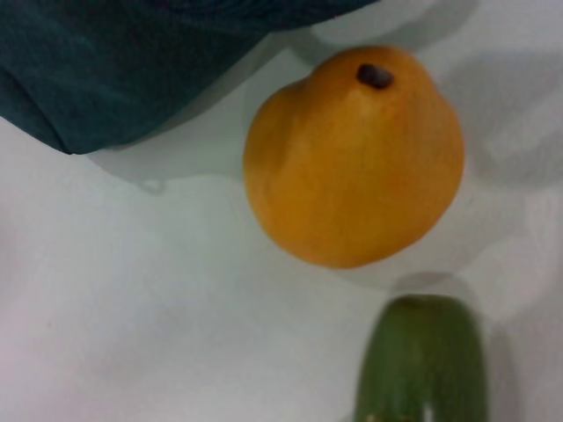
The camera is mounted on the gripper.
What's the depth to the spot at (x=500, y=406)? I'd say 183 millimetres.
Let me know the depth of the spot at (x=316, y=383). I'd estimate 192 millimetres.
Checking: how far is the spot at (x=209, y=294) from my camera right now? Estimated at 204 millimetres.
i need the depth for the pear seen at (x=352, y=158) Around 128 millimetres.
